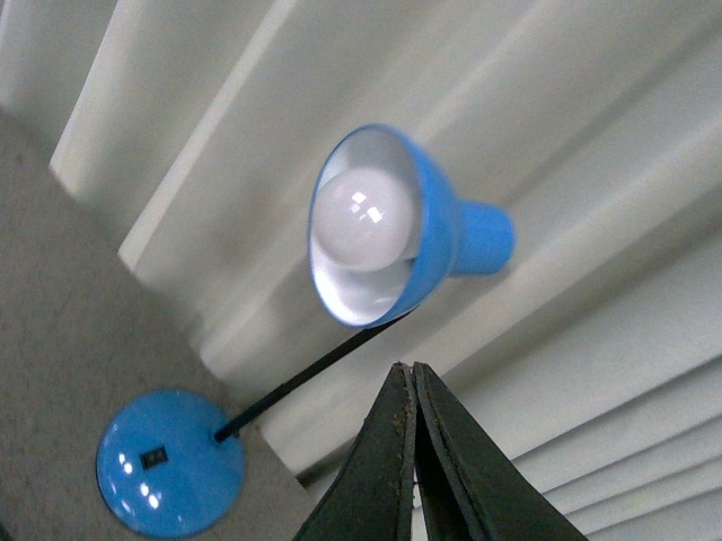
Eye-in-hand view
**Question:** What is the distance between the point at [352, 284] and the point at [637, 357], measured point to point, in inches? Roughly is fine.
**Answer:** 8 inches

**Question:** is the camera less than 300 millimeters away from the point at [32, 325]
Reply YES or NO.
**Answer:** NO

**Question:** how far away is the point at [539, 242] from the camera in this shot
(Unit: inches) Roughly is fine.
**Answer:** 13 inches

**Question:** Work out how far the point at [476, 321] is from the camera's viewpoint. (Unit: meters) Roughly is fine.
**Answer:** 0.37 meters

